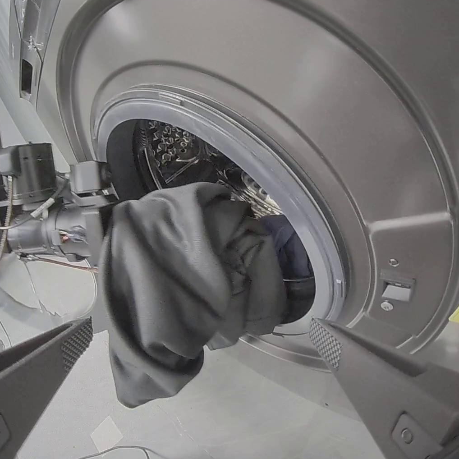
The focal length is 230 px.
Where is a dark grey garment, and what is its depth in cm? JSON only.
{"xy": [190, 276], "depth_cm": 17.8}
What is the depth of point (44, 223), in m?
0.209
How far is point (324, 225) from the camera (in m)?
0.119
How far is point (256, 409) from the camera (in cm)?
41.0
